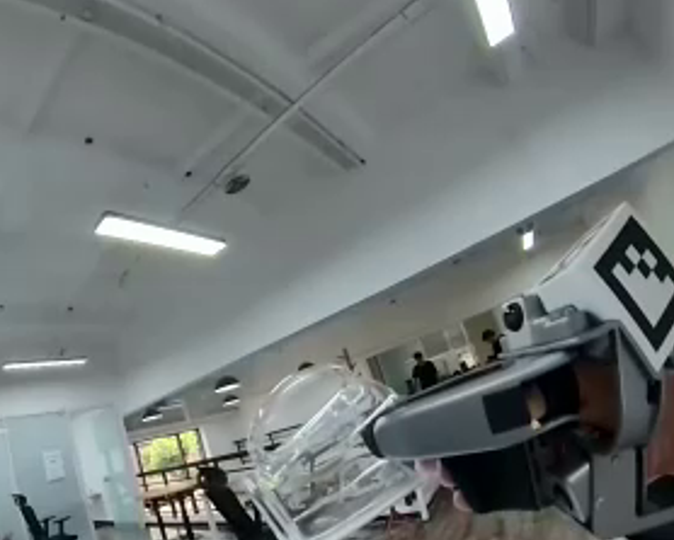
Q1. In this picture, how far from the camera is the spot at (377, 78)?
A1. Around 321.5 cm

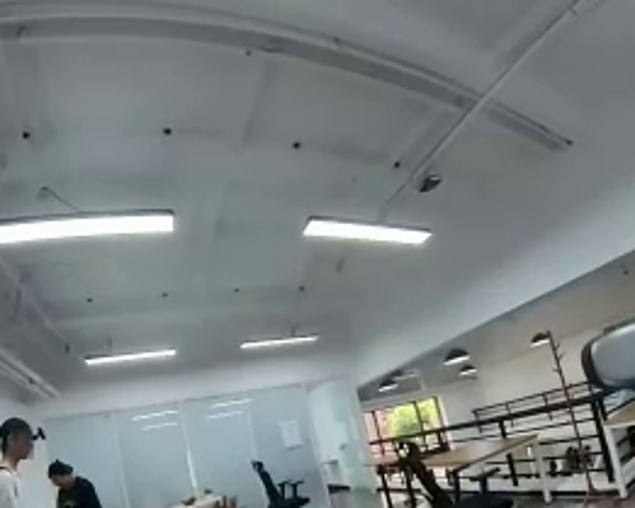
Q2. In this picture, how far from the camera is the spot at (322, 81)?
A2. Around 272.6 cm

